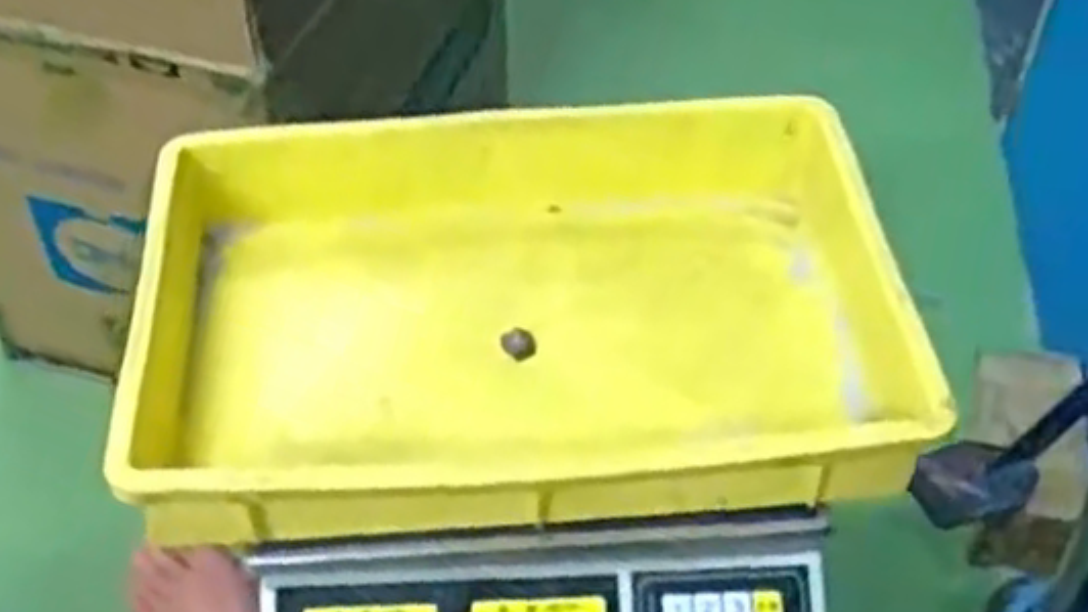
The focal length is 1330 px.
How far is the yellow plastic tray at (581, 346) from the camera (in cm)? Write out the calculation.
Edge pixels: (102, 457), (955, 399)
True size: about 42.2 cm
Size in pixels = sqrt((955 - 102)^2 + (457 - 399)^2) = 855 px
Distance = focal length * true size / size in pixels = 1330 * 42.2 / 855 = 65.6 cm
